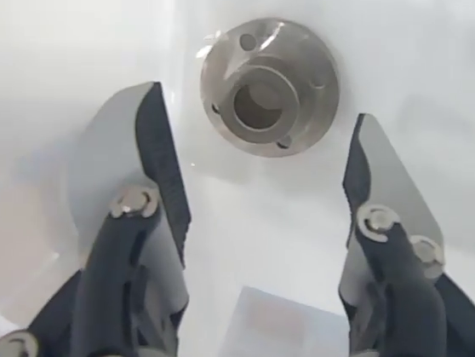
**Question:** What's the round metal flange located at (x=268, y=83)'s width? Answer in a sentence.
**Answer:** To grasp the round metal flange located at (x=268, y=83), the gripper must open about 0.051 meters.

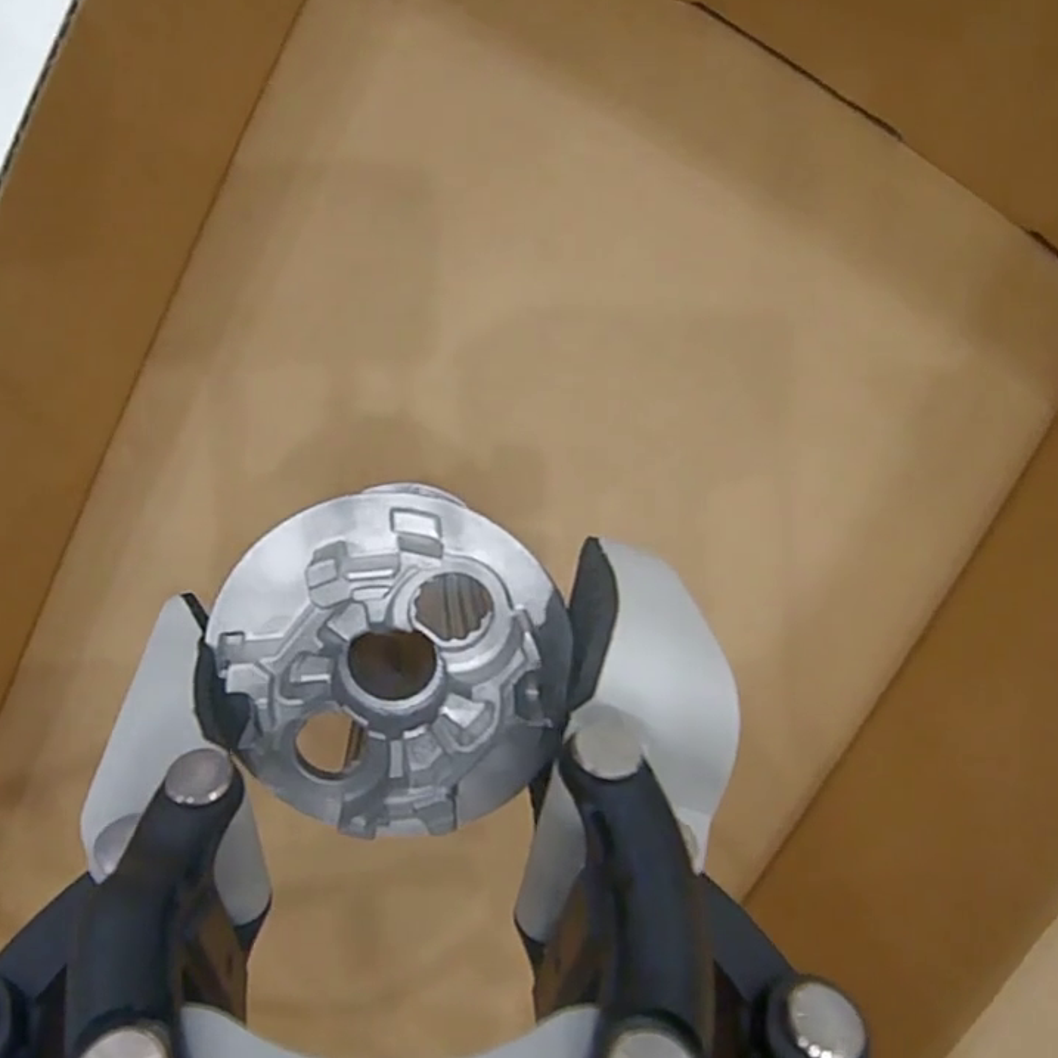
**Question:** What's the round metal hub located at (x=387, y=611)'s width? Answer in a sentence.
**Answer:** To grasp the round metal hub located at (x=387, y=611), the gripper must open about 0.049 meters.

